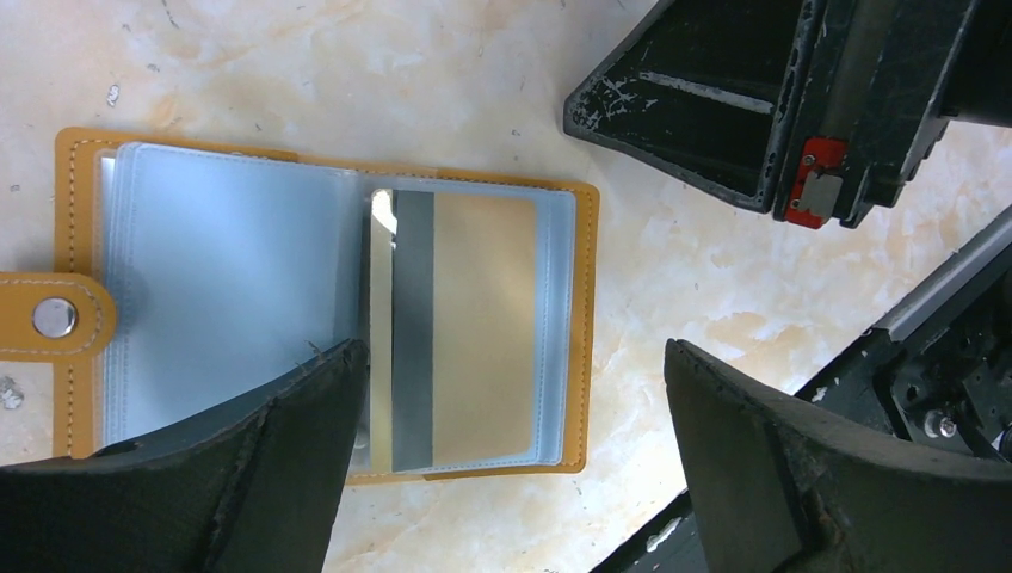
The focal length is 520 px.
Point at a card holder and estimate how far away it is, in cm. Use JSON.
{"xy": [553, 436], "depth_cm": 17.9}
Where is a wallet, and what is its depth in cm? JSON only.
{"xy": [247, 256], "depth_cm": 14.3}
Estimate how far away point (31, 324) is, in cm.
12.7
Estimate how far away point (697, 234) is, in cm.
20.6
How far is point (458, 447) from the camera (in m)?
0.161
